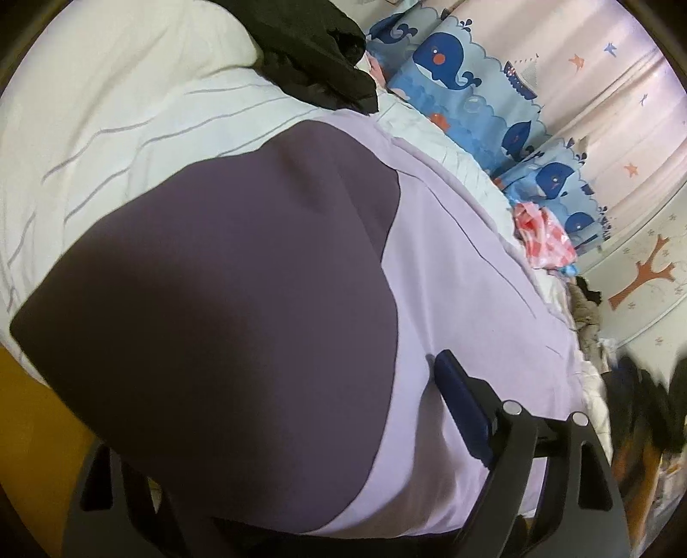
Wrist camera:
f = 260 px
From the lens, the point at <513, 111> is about 30 in away.
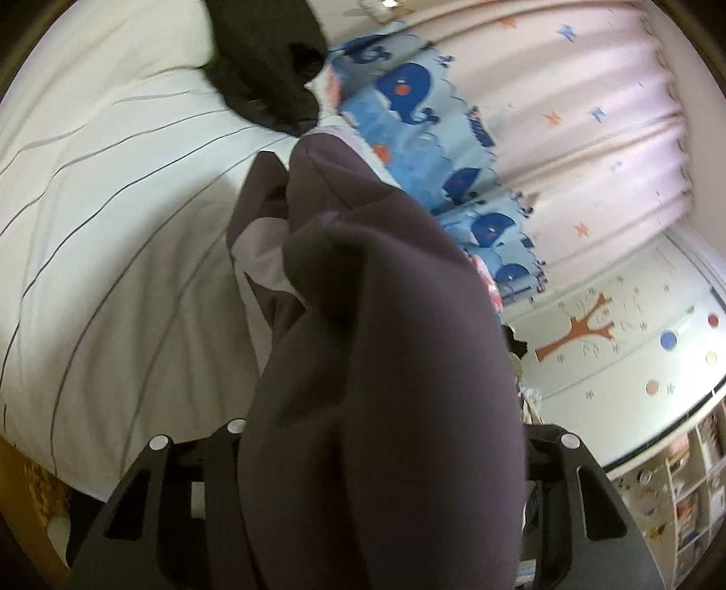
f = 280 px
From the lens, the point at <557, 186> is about 38 in away.
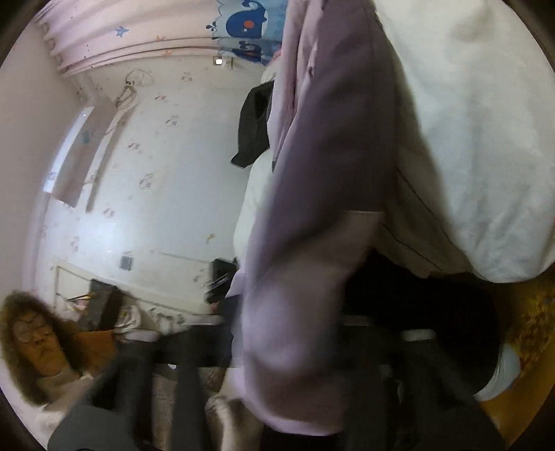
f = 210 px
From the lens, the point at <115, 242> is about 45 in away.
